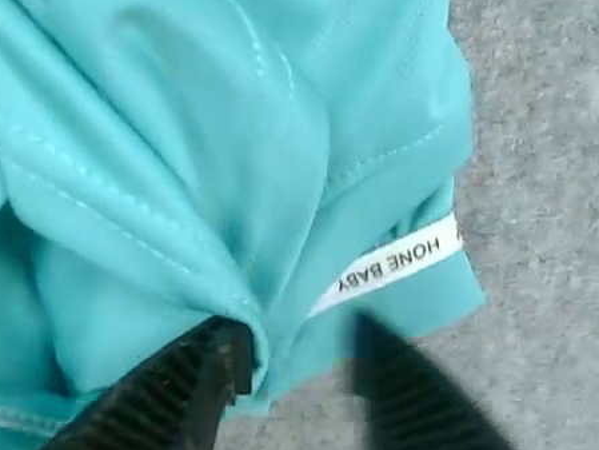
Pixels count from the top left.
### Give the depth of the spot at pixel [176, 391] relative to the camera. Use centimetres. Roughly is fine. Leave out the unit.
10

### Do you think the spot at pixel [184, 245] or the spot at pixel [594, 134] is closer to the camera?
spot at pixel [184, 245]

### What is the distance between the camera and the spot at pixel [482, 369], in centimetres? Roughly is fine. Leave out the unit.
23

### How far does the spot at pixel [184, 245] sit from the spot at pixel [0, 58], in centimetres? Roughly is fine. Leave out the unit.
5

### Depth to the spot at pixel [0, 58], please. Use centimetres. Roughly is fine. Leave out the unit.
11

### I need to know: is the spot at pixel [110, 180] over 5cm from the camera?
Yes

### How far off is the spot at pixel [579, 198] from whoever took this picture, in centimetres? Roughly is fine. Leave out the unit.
19

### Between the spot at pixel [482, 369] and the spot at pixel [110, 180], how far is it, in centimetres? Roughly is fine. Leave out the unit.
16

